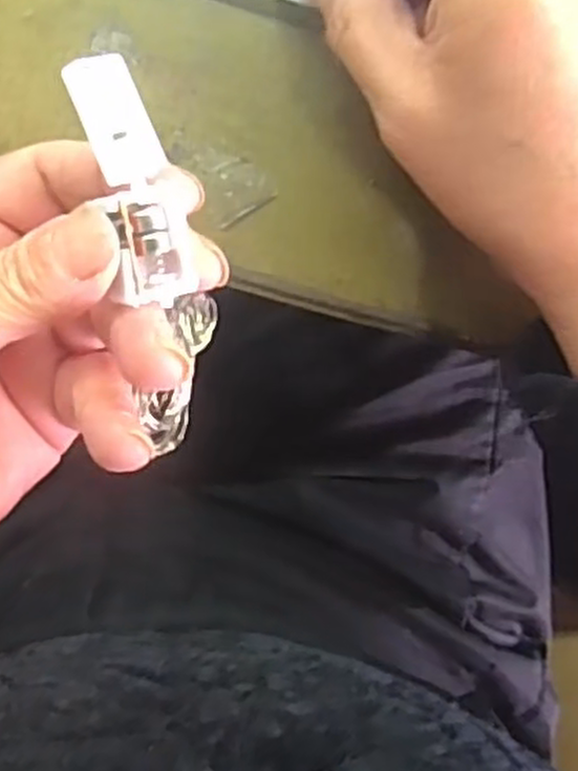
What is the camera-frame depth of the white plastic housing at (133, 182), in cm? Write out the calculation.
Opposite edges: (99, 54), (160, 305)
Real size across the line of sight ≈ 5.9 cm
Apparent size = √((160 − 99)² + (305 − 54)²) = 258 px
Focal length ≈ 820 px
Distance = focal length × real size / apparent size = 820 × 5.9 / 258 = 18.8 cm
